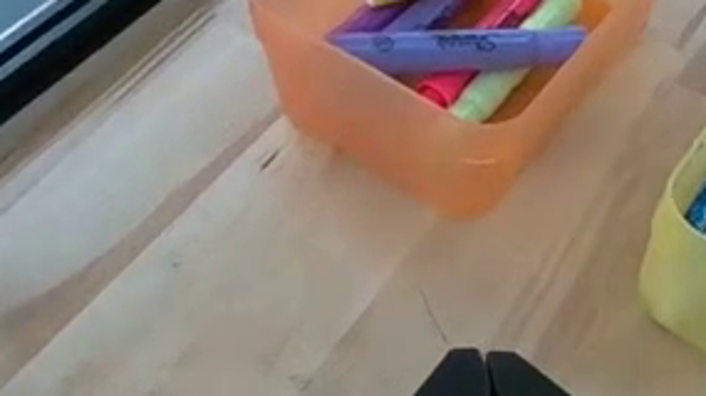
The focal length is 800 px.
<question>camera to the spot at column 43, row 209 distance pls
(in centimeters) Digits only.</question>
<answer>34.4</answer>
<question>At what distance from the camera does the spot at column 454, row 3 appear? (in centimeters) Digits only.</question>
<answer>39.3</answer>
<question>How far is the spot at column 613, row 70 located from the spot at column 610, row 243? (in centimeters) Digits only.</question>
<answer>10.6</answer>
